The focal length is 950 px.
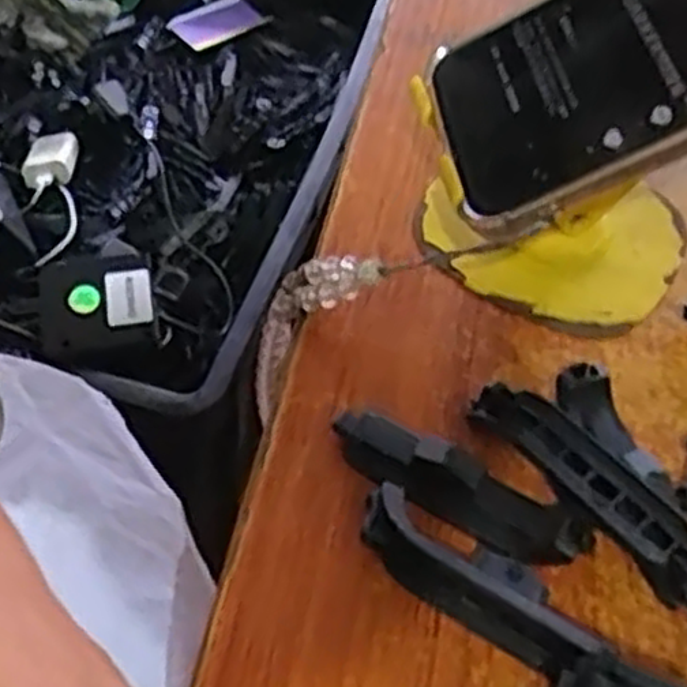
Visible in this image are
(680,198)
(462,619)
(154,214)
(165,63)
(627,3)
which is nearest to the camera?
(462,619)

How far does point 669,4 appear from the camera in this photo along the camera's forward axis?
27.6 centimetres

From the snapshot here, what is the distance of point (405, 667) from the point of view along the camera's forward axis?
249 mm

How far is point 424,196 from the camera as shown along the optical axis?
35.1 cm

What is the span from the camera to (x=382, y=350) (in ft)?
1.017

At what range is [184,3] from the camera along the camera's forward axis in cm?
101.9

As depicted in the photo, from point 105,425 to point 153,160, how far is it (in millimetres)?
538

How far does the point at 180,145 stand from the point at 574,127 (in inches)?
25.33

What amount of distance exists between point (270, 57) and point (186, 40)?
0.309ft

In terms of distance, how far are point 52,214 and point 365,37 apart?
341 millimetres

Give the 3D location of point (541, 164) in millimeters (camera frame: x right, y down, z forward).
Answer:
(59, -54, 279)

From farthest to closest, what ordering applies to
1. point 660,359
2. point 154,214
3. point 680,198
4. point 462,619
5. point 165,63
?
point 165,63
point 154,214
point 680,198
point 660,359
point 462,619

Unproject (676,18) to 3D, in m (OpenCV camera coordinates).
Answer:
(0.100, -0.097, 0.274)

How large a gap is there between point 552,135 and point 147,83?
0.725m

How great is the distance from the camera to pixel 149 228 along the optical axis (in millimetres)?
791

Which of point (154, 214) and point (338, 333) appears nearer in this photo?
point (338, 333)

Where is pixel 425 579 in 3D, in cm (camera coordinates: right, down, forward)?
(2.1, 6.0, 25.5)

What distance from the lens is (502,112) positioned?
0.291m

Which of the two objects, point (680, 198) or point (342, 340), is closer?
point (342, 340)

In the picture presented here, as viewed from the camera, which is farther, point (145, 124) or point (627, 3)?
point (145, 124)

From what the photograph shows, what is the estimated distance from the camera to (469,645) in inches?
9.93

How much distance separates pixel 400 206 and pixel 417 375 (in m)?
0.074

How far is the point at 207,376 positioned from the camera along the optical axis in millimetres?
672
